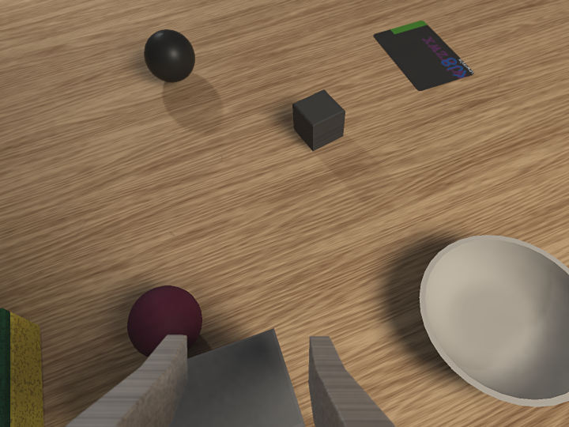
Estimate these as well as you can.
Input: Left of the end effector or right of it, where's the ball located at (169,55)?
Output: Left, no doubt.
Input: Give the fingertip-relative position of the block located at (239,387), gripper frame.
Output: That's 0.5cm to the left, 2.0cm down and 1.5cm forward.
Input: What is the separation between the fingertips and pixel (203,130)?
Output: 22.3cm.
